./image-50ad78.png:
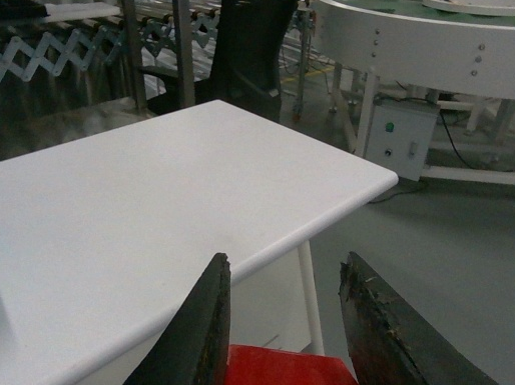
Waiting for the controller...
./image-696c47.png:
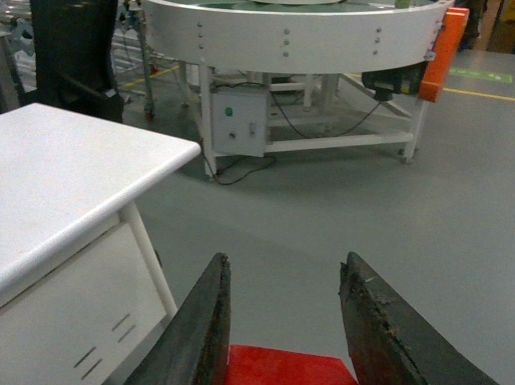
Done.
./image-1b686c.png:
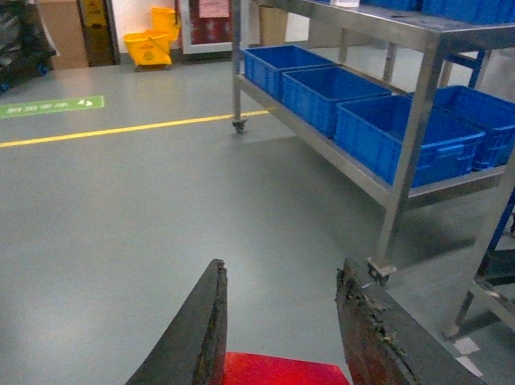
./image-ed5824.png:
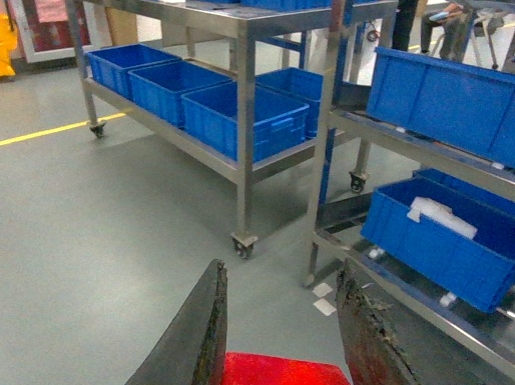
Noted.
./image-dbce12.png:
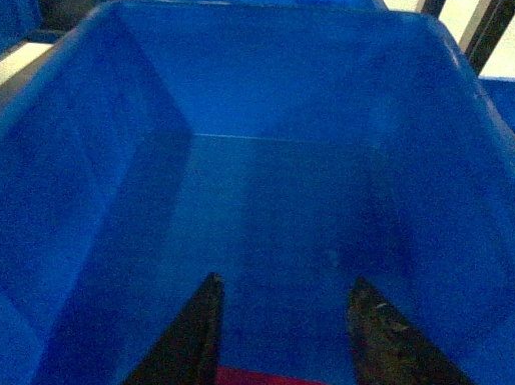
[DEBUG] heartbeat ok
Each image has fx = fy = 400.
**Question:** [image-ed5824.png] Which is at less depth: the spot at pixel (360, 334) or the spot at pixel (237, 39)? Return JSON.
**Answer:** {"result": "spot at pixel (360, 334)"}

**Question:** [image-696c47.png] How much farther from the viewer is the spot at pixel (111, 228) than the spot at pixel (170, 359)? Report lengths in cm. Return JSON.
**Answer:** {"result_cm": 72.4}

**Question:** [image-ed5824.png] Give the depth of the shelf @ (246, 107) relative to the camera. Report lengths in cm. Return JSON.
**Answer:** {"result_cm": 125.3}

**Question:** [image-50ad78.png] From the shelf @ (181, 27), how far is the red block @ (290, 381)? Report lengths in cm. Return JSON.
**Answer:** {"result_cm": 124.2}

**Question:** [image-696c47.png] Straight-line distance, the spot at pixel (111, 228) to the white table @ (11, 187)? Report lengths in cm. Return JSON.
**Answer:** {"result_cm": 21.1}

